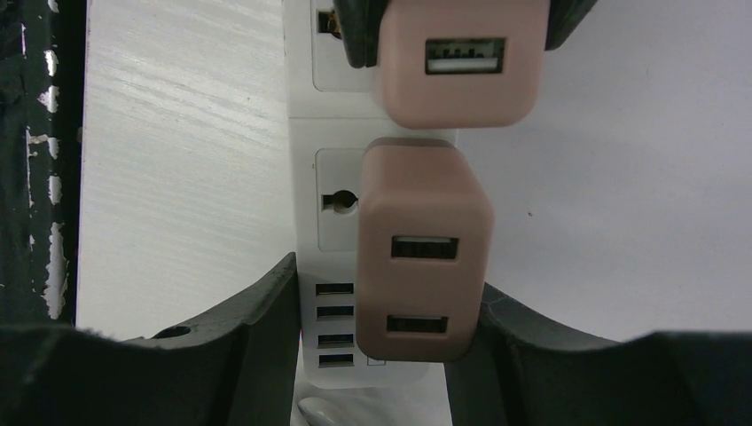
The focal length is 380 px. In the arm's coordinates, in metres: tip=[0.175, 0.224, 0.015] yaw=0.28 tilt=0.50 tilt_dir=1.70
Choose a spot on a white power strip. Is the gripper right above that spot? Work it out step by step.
White power strip: at (338, 119)
Spot straight below the gripper: (369, 257)
Offset right in the image ≈ -0.010 m
Offset up in the image ≈ 0.057 m
Image right, in the arm's axes = (cos(yaw), sin(yaw)) = (cos(0.28), sin(0.28)) = (0.961, 0.276)
Image up, in the arm's axes = (-sin(yaw), cos(yaw)) = (-0.276, 0.961)
Move = offset right · image right + offset up · image up = -0.010 · (0.961, 0.276) + 0.057 · (-0.276, 0.961) = (-0.025, 0.052) m
New position = tip + move = (0.175, 0.224) + (-0.025, 0.052) = (0.150, 0.276) m
Length of the move = √((-0.025)² + 0.052²) = 0.058 m
Lined up (within 0.02 m)? 0.058 ≥ 0.02, so no
